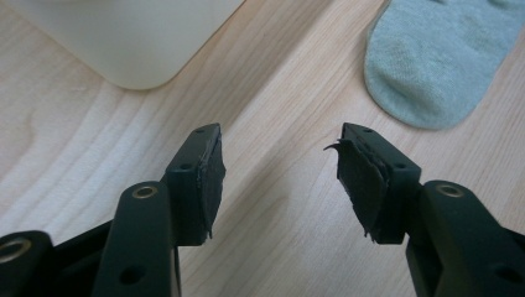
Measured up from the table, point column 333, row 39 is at 0.0 cm.
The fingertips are 3.7 cm off the table.
